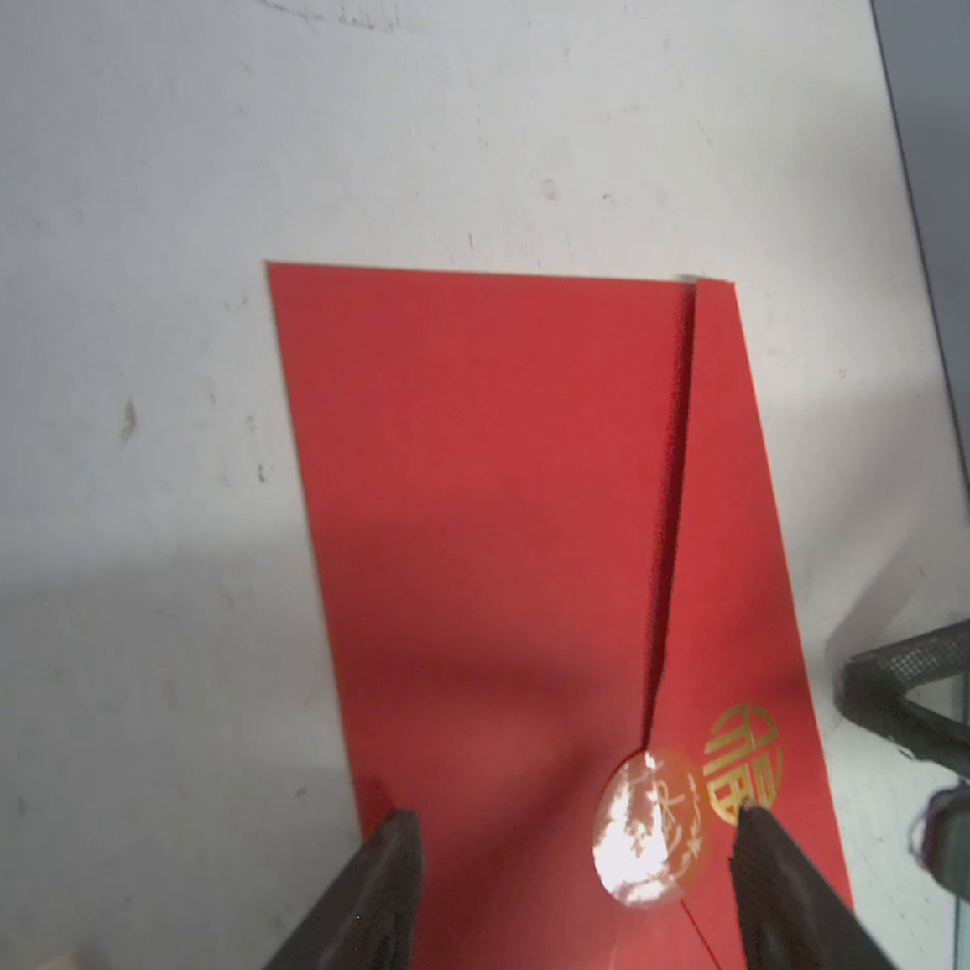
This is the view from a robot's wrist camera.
> fingertips to the envelope at (530, 436), full move in tool frame pls
0.1 inches to the left, 1.8 inches up, 2.1 inches forward.
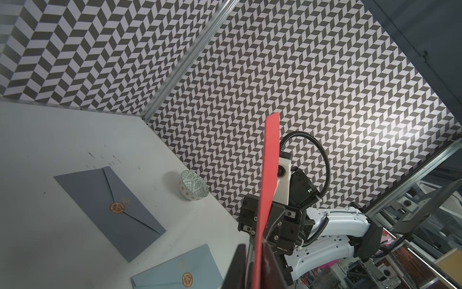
> fingertips to the round orange seal at (186, 276), full move in tool frame pls
5.6 inches to the left, 13.2 inches down, 6.4 inches forward.
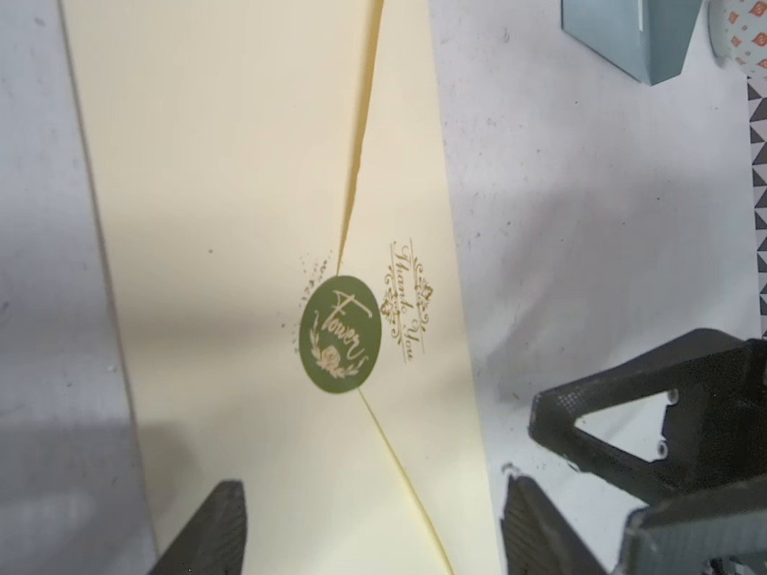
> fingertips to the envelope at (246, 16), full move in tool frame pls
1.0 inches to the left, 3.0 inches up, 2.6 inches forward.
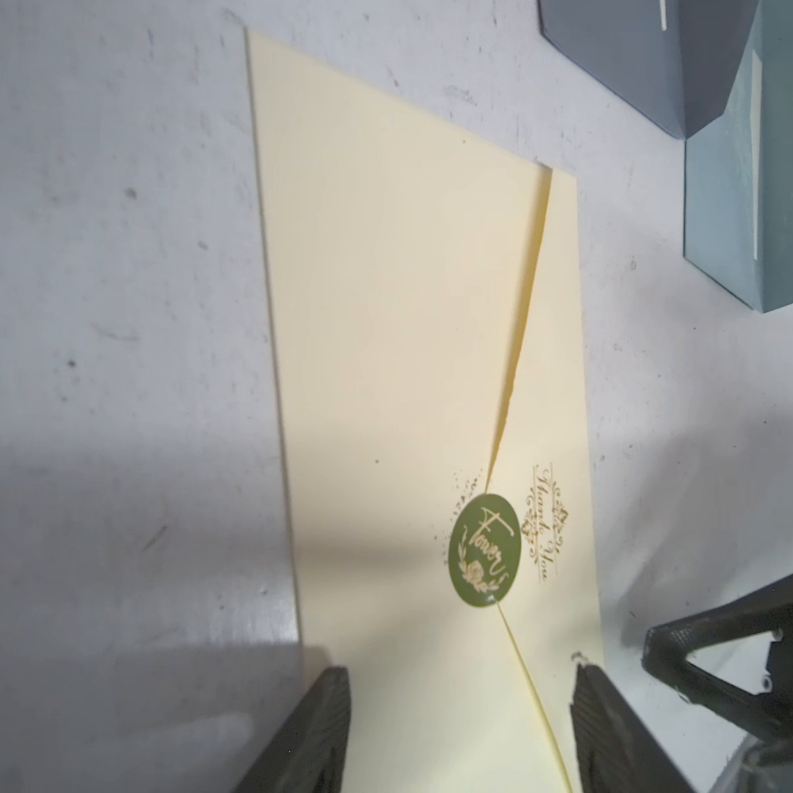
> fingertips to the round green sticker, full move in tool frame pls
0.6 inches to the right, 0.1 inches up, 1.7 inches forward.
